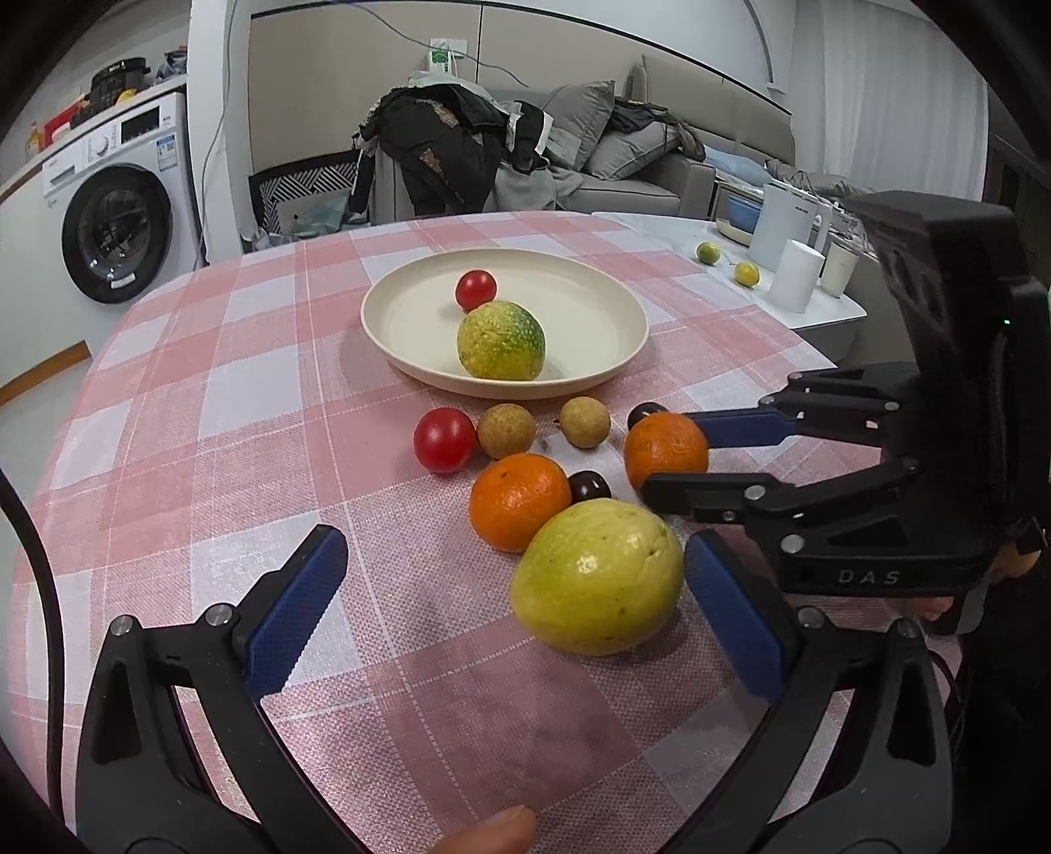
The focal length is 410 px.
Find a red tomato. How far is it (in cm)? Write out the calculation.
Location: (443, 440)
Opposite edges: (444, 408), (444, 473)
Apparent size = 473 - 408 = 65 px
True size ~ 3.5 cm
Distance from the camera = focal length * true size / apparent size = 410 * 3.5 / 65 = 22.1 cm
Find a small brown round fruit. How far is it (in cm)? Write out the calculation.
Location: (505, 428)
Opposite edges: (477, 438), (534, 421)
Apparent size = sqrt((534 - 477)**2 + (438 - 421)**2) = 59 px
True size ~ 3.2 cm
Distance from the camera = focal length * true size / apparent size = 410 * 3.2 / 59 = 22.2 cm
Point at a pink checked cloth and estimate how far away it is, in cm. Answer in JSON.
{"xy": [238, 416], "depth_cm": 23.6}
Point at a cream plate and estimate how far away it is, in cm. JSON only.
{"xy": [592, 321], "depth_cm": 34.9}
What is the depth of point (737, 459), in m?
0.24
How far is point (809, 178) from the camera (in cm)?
187.0
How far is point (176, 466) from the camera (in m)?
0.20
